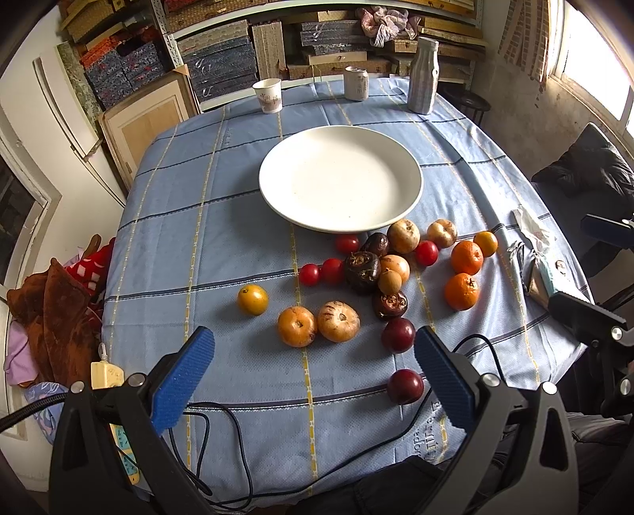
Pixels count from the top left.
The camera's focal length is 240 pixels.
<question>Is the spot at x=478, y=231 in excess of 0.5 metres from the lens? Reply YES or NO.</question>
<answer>NO</answer>
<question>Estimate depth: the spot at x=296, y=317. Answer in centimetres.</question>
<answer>roughly 25.3 centimetres</answer>
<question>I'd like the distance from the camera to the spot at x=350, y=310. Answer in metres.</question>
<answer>roughly 0.262 metres</answer>
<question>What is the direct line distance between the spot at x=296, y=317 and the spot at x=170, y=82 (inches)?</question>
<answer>roughly 55.7 inches</answer>
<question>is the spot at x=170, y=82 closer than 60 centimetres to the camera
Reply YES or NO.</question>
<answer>NO</answer>
